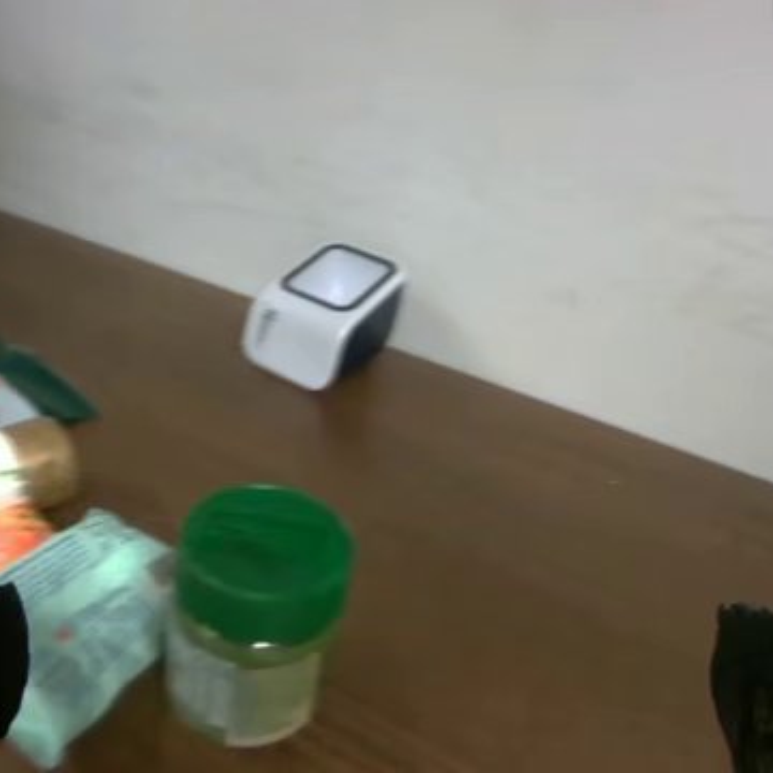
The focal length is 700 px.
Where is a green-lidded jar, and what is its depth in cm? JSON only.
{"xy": [263, 580], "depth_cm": 24.2}
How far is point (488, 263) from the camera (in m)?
0.609
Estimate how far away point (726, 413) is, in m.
0.574
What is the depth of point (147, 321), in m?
0.620
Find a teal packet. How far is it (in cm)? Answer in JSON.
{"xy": [95, 578], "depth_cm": 29.1}
